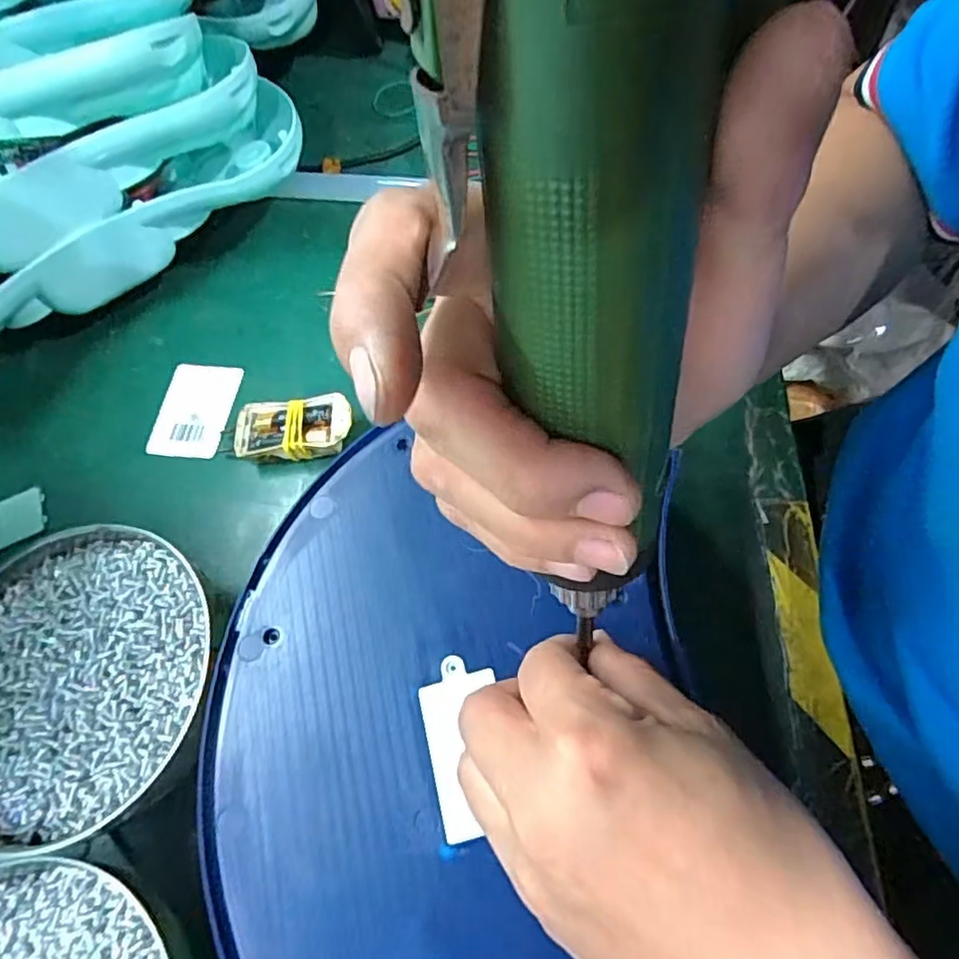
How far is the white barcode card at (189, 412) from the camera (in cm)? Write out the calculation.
Edge pixels: (212, 366), (177, 458)
True size ≈ 6.7 cm
Size in pixels = √((212 - 177)² + (458 - 366)²) = 98 px
Focal length ≈ 620 px
Distance = focal length · true size / size in pixels = 620 · 6.7 / 98 = 42.4 cm
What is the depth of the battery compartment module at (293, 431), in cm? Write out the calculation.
Edge pixels: (234, 438), (352, 423)
True size ≈ 7.6 cm
Size in pixels = √((352 - 234)² + (438 - 423)²) = 119 px
Distance = focal length · true size / size in pixels = 620 · 7.6 / 119 = 39.6 cm
